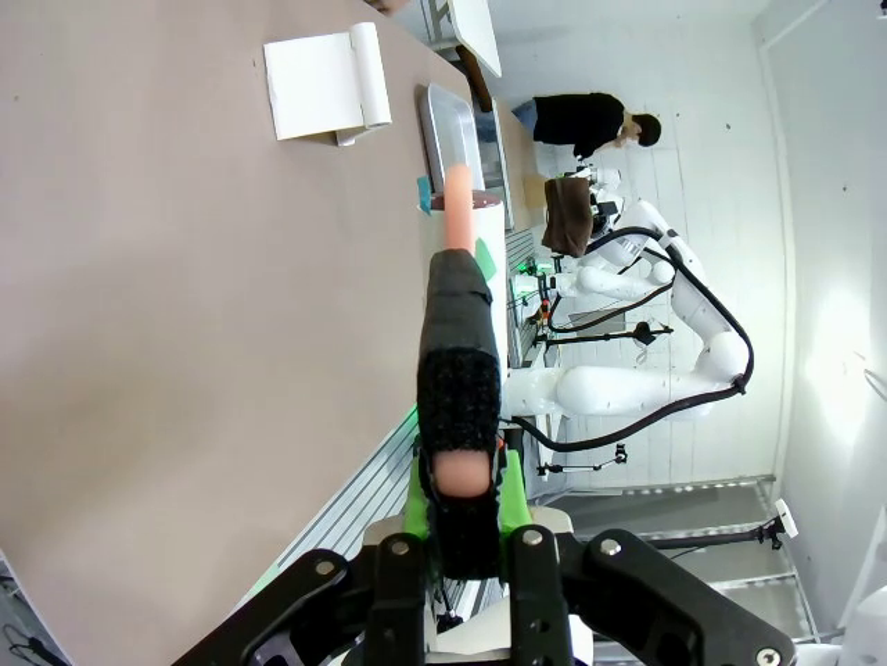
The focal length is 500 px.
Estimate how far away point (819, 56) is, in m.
2.044
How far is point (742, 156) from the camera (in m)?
3.166
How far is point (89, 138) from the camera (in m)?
0.230
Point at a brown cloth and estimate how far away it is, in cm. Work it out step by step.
Pixel: (568, 229)
Edges: (566, 254), (570, 177)
Apparent size = sqrt((570 - 566)**2 + (254 - 177)**2) = 77 px
Real size ~ 15.0 cm
Distance = focal length * real size / apparent size = 500 * 15.0 / 77 = 97.4 cm
